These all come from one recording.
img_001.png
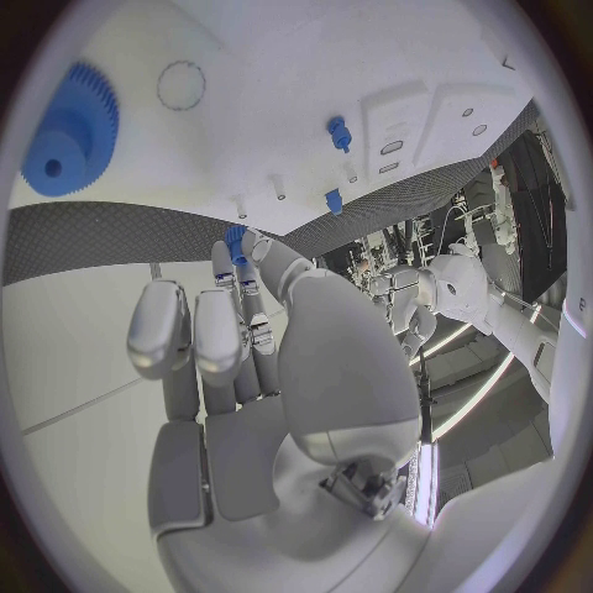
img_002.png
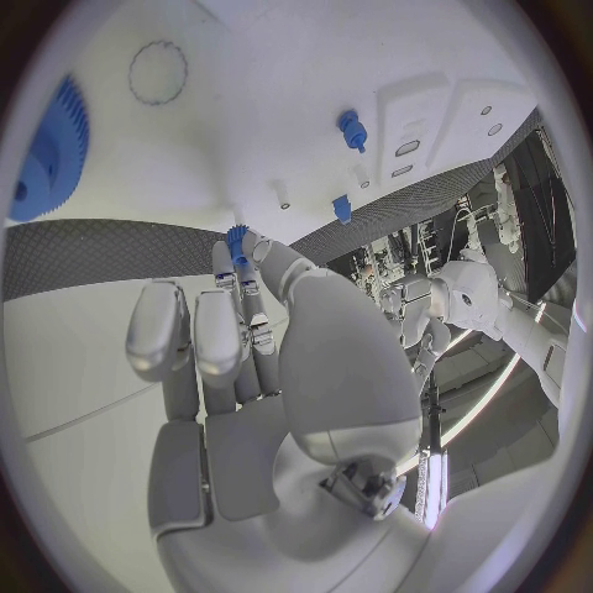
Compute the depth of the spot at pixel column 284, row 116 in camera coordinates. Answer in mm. about 72 millimetres
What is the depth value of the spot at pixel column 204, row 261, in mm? about 225 millimetres
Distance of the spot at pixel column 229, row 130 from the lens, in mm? about 68 millimetres
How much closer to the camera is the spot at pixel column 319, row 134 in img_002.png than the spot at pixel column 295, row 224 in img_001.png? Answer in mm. 193 millimetres
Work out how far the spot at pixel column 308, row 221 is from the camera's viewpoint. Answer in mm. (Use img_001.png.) about 290 millimetres
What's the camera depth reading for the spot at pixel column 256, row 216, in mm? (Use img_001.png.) about 211 millimetres
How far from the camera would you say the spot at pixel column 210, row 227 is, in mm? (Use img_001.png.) about 194 millimetres
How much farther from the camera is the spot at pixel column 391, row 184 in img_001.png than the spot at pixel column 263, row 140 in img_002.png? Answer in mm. 136 millimetres
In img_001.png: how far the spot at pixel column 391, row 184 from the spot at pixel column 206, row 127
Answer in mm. about 268 millimetres
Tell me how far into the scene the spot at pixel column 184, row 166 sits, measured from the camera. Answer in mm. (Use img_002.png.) about 75 millimetres
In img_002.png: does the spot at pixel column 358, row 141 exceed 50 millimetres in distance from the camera yes
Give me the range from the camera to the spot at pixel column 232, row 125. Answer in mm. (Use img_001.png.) about 79 millimetres
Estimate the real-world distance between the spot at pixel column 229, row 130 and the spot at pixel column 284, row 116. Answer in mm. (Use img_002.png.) about 31 millimetres
